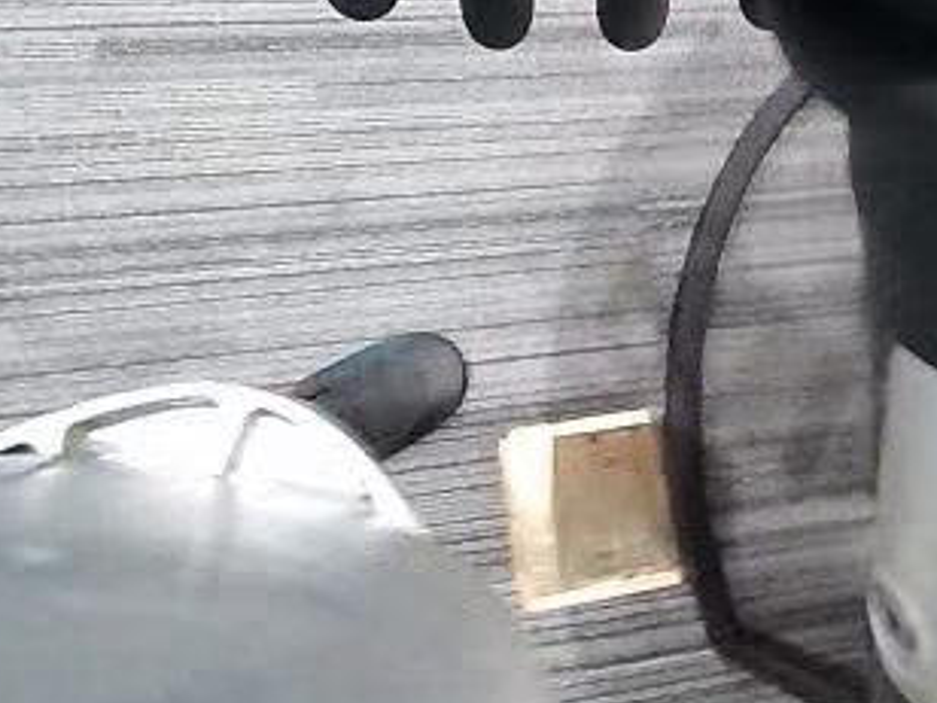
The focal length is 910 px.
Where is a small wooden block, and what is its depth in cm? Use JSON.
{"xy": [582, 476], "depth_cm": 59.5}
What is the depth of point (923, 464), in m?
0.076
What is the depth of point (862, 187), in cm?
7.3
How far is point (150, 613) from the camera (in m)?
0.148
